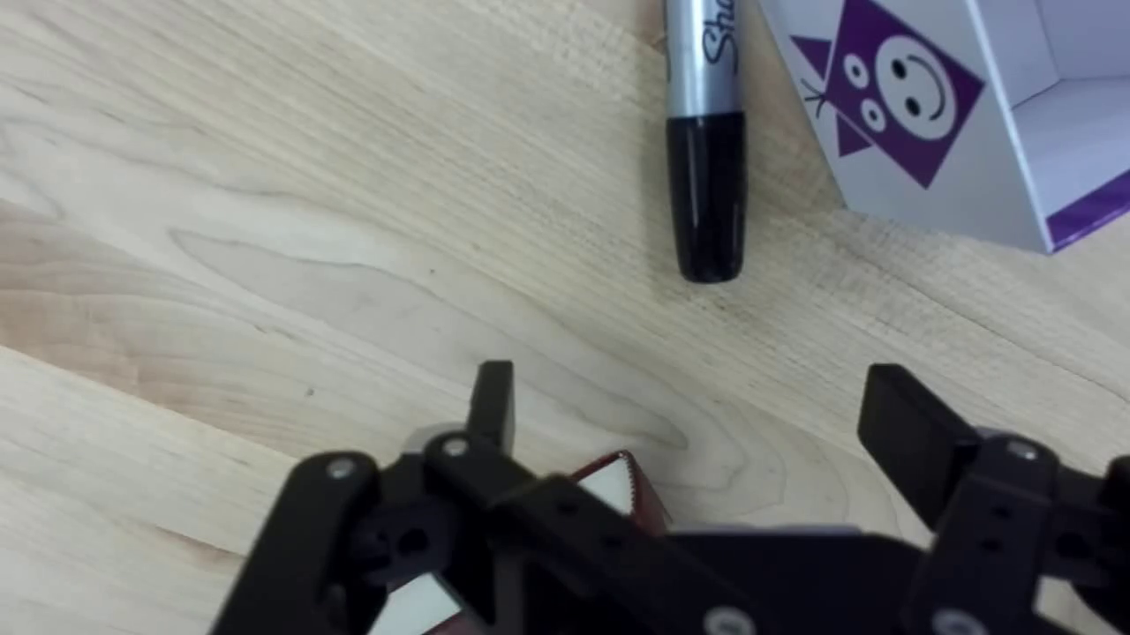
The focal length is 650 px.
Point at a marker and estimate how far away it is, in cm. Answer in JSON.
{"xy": [704, 80], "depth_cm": 17.6}
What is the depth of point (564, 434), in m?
0.225
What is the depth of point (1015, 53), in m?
0.206
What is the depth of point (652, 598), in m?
0.073
